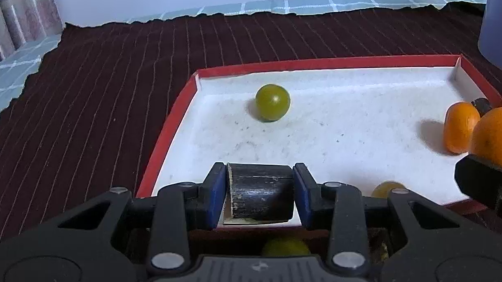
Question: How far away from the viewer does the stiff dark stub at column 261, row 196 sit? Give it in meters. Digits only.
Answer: 0.132

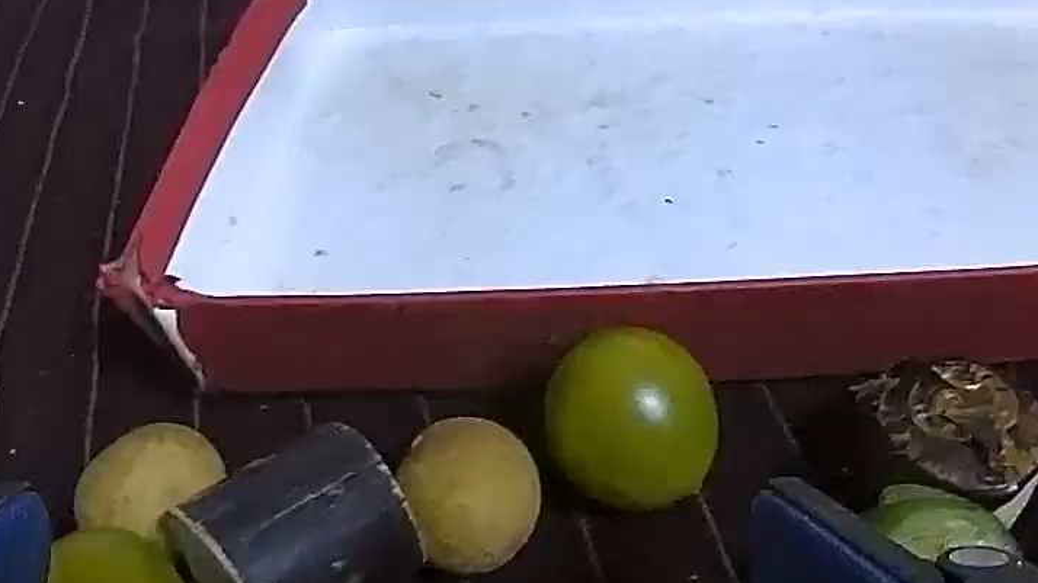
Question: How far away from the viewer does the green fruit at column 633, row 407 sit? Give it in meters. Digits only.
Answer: 0.185

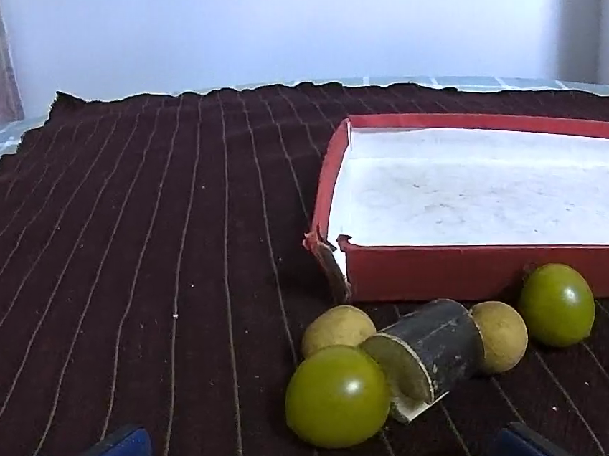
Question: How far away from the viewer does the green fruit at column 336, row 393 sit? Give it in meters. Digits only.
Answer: 0.162

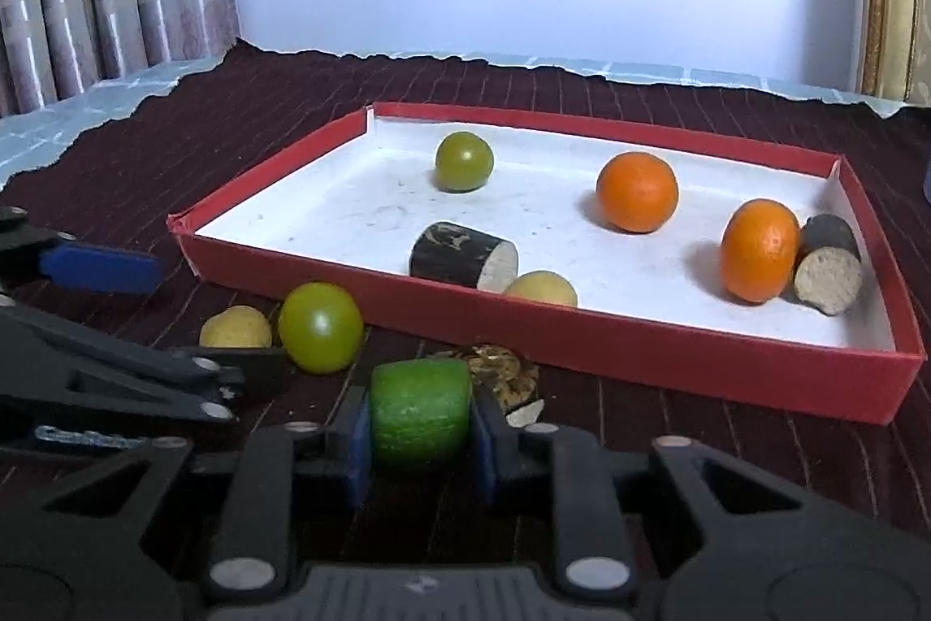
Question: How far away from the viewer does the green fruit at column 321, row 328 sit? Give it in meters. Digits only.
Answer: 0.213

